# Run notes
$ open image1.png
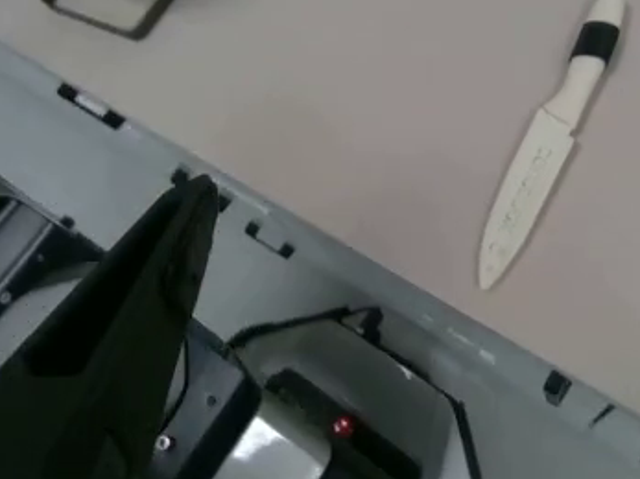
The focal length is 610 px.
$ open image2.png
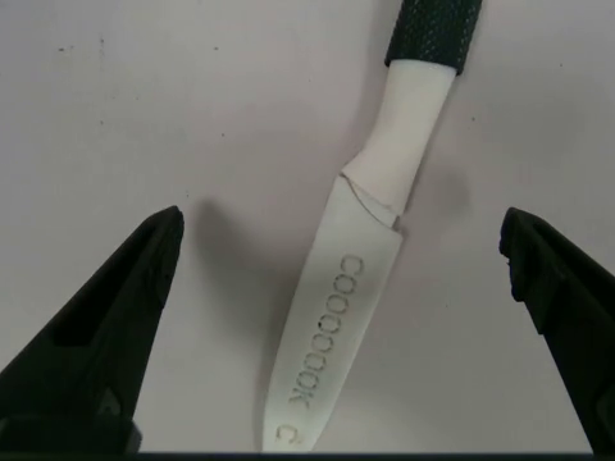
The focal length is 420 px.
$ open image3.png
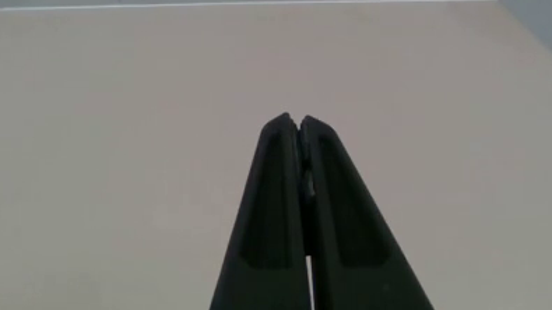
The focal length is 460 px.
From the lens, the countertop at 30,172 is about 400 mm away.
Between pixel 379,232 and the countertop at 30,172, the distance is 397 mm.
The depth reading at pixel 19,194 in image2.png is 141 mm.
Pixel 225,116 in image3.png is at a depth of 455 mm.
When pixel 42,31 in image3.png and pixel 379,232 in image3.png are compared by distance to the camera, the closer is pixel 379,232 in image3.png.
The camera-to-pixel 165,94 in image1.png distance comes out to 427 mm.
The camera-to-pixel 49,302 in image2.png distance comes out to 147 mm.
